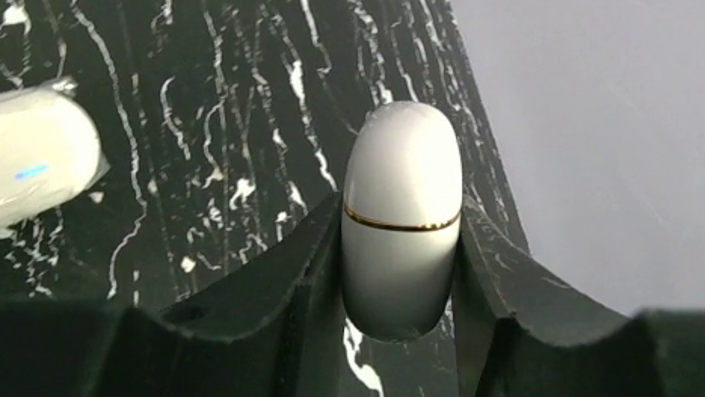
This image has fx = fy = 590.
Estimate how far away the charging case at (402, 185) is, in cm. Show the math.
Actual span: about 4.7 cm
Opposite edges: (402, 101), (402, 340)
Span in the image = 340 - 101 = 239 px
Distance = focal length * actual span / span in the image = 590 * 4.7 / 239 = 11.6 cm
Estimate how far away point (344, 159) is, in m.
0.39
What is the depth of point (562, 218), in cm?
74.5
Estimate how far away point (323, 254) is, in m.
0.10
